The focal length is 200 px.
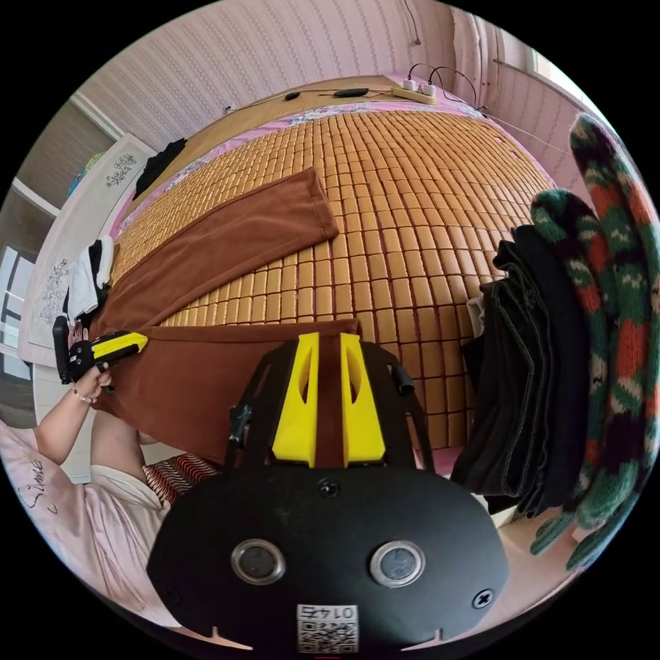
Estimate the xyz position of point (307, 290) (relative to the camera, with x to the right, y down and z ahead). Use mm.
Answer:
(-31, -53, 259)

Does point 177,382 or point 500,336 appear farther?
point 177,382

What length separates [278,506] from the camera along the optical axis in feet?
0.12

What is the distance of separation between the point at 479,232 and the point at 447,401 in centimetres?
24.7

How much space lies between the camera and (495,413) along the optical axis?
115mm

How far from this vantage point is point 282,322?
0.26m

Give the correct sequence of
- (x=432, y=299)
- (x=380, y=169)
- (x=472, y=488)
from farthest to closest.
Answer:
(x=380, y=169)
(x=432, y=299)
(x=472, y=488)

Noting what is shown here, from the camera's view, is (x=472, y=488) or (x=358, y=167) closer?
(x=472, y=488)

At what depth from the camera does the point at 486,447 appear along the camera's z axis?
0.11 m

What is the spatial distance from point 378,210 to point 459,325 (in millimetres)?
207

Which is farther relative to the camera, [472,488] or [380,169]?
[380,169]

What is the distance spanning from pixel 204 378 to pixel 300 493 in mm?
291

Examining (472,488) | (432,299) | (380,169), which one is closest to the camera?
(472,488)

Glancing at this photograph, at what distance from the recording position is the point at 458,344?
19.8cm

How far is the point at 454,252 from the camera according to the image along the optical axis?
22.3cm

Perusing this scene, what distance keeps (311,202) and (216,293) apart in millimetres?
224

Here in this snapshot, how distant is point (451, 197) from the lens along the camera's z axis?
246 mm

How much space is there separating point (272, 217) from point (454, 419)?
1.348 ft

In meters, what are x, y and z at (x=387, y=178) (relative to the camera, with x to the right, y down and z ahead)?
(0.102, -0.270, 0.281)

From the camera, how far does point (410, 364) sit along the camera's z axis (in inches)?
8.15

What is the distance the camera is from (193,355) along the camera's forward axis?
0.911 ft

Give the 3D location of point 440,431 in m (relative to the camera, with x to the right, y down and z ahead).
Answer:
(0.124, 0.112, 0.181)

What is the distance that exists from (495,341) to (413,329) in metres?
0.09
